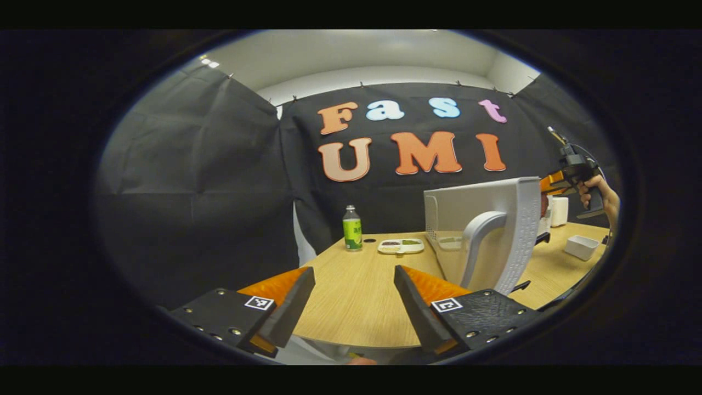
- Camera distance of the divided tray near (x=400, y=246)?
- The camera is 24.7 inches from the divided tray near (x=400, y=246).
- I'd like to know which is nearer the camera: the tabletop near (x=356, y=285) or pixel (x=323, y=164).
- The tabletop near (x=356, y=285), I think.
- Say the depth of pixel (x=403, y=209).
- Maybe 36.4 inches.
